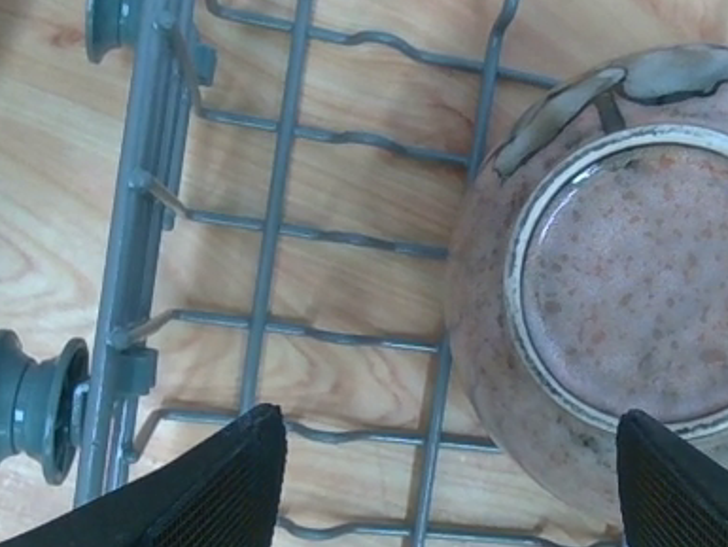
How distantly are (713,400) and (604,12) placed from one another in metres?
0.151

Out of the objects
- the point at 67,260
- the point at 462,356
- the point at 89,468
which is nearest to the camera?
the point at 89,468

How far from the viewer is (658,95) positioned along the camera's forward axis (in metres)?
0.173

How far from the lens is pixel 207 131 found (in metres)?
0.246

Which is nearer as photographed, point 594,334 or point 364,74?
point 594,334

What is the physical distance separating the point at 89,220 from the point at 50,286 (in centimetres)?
2.2

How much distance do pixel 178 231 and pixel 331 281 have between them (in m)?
0.046

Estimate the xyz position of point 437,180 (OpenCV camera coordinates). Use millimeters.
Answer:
(24, -28, 254)

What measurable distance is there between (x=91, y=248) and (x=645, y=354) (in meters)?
0.158

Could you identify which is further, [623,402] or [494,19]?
[494,19]

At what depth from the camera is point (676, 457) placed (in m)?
0.111

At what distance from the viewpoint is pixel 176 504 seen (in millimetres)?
97

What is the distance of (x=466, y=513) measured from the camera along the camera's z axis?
0.836ft

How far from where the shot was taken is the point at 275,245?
0.245m

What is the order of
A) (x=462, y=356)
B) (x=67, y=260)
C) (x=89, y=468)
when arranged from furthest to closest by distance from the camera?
(x=67, y=260)
(x=462, y=356)
(x=89, y=468)

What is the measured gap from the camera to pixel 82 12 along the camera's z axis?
0.793 ft

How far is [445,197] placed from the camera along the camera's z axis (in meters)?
0.254

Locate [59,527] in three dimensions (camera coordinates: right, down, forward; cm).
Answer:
(-3.4, 2.8, 9.3)

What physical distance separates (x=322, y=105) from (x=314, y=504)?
12.1cm

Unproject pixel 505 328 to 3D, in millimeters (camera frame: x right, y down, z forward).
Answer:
(32, 12, 180)

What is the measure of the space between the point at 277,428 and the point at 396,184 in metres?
0.124

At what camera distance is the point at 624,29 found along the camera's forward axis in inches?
10.27

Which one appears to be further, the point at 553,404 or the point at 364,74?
the point at 364,74
